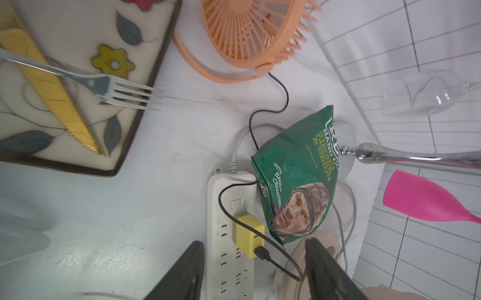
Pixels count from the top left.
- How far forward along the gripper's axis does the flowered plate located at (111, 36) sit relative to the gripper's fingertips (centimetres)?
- Roughly 13 cm ahead of the tips.
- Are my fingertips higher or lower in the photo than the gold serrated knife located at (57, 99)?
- The fingertips are lower in the photo.
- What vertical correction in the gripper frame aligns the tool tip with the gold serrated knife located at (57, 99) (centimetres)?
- Move 6 cm up.
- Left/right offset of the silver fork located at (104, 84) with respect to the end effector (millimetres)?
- Probably 133 mm left.
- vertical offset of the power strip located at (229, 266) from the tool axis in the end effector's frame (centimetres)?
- The up/down offset of the power strip located at (229, 266) from the tool axis, in the gripper's frame, is 18 cm down.
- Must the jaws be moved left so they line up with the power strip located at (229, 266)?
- yes
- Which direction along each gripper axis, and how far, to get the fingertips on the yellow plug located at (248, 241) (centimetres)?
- It's 1 cm right, 11 cm down and 8 cm forward in the gripper's frame.
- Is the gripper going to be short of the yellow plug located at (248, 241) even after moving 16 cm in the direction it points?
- no
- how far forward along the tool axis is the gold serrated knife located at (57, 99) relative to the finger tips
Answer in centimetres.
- 8 cm along the approach axis.
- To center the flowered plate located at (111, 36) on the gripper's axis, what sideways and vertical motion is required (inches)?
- It's 5 in left and 4 in up.
